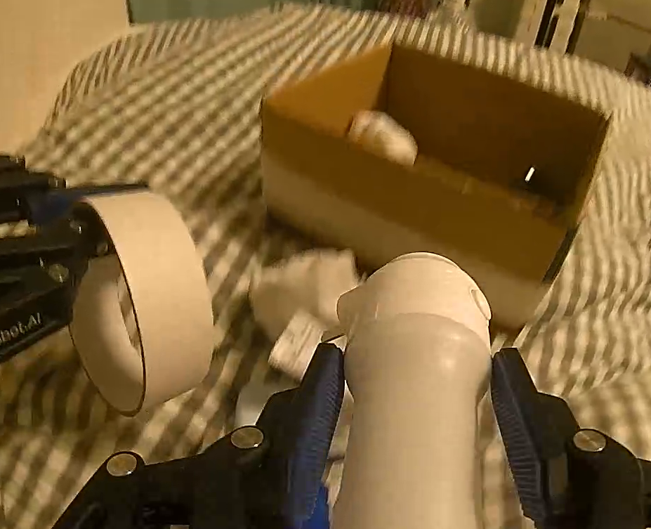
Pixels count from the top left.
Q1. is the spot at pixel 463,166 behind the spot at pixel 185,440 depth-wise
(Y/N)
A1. Y.

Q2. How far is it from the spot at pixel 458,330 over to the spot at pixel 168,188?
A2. 31.9 cm.

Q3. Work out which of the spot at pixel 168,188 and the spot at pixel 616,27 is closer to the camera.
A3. The spot at pixel 168,188.

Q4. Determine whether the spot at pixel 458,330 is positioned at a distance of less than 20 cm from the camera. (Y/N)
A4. Y.

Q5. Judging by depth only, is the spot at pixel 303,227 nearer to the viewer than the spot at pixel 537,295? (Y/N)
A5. N.

